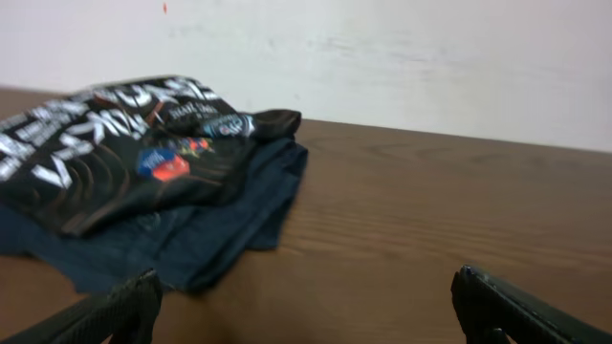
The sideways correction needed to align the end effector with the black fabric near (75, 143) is 7.1 in to the left.
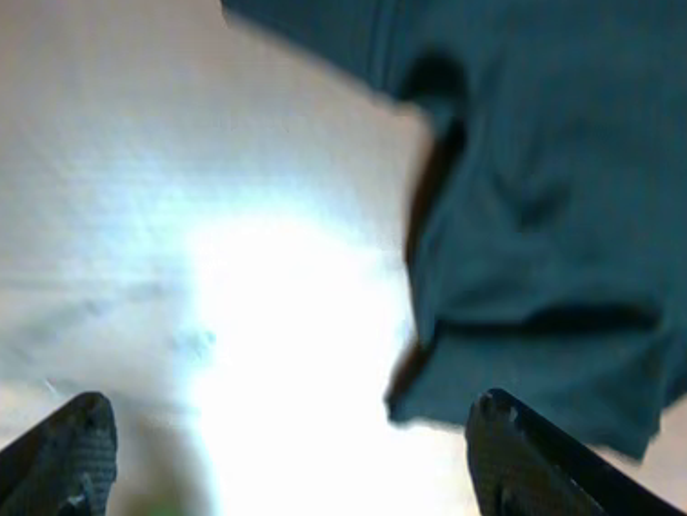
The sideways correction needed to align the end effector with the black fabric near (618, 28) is 5.5 in to the right.
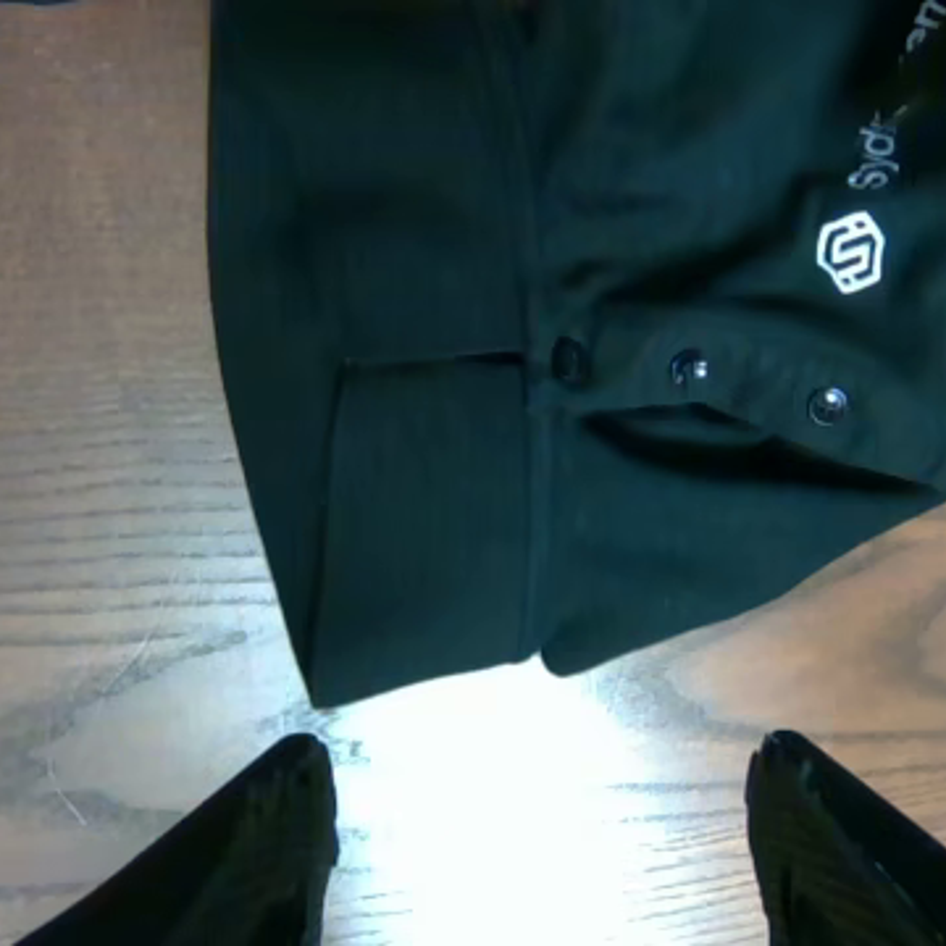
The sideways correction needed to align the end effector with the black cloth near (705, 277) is 1.8 in to the right.
